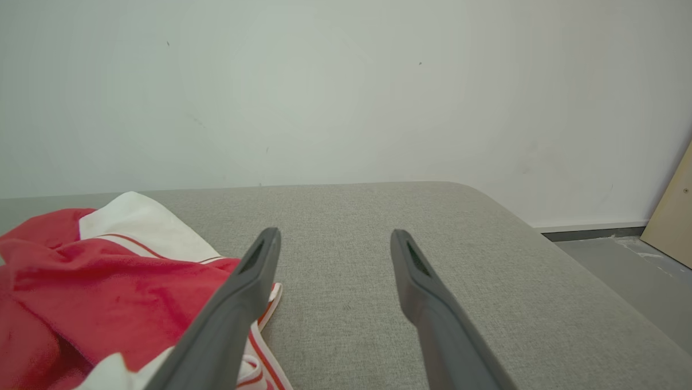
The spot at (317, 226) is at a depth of 345 millimetres.
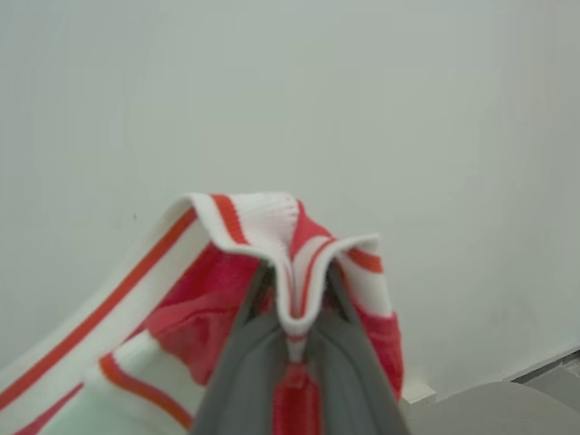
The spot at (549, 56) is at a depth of 788 millimetres.
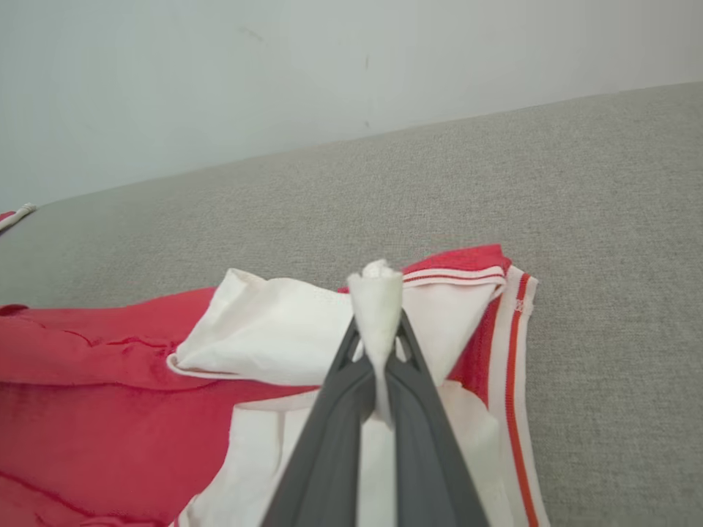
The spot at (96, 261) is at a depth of 340 millimetres.
